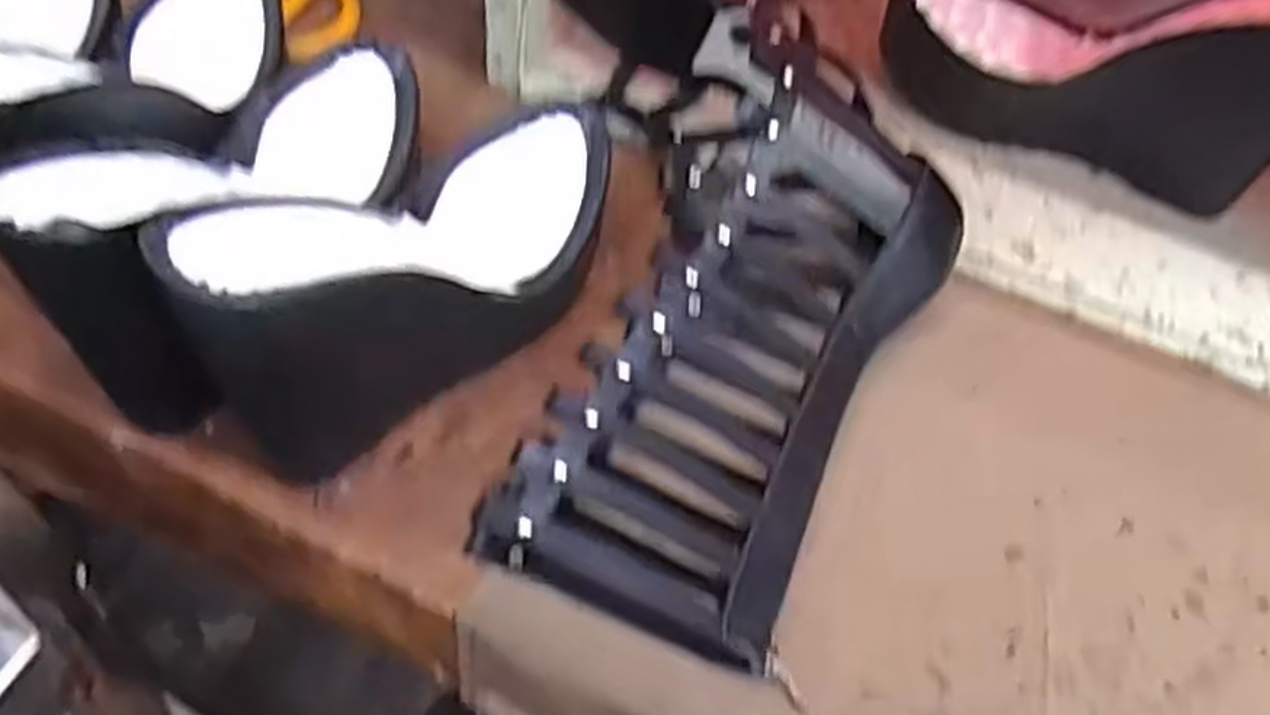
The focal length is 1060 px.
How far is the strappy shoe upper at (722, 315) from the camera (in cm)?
47.3
